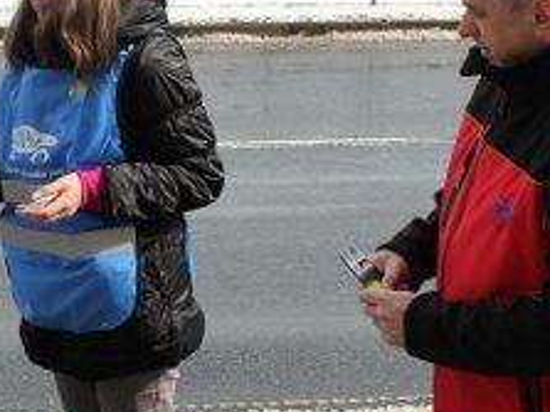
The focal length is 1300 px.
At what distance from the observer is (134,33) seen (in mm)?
2781

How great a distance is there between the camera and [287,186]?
7.86 metres

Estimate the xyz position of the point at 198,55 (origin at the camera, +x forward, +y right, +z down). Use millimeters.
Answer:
(14644, -859, -1699)

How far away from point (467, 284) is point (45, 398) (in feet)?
8.32

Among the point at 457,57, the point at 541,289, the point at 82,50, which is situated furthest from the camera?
the point at 457,57

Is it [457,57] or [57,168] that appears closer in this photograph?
[57,168]

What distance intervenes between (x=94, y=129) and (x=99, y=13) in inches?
10.0

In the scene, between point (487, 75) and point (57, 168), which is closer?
point (487, 75)

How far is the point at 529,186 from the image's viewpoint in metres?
2.16

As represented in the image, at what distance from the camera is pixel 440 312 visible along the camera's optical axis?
2.24 metres

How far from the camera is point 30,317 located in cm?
287

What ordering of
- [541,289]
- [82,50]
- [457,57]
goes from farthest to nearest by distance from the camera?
[457,57] > [82,50] > [541,289]

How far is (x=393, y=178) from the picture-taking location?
8.06m

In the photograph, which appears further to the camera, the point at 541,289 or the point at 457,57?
the point at 457,57

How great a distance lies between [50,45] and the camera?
2.77m

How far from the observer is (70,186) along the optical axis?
2.65m

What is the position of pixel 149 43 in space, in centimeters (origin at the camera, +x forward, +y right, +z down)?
(280, -27, -35)

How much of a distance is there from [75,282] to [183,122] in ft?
1.39

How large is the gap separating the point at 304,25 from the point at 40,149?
1395 centimetres

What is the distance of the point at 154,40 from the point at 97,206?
1.27 ft

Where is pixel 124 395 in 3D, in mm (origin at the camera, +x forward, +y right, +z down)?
(2869, -331, 416)

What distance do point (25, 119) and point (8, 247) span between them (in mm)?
293

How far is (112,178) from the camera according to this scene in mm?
2710
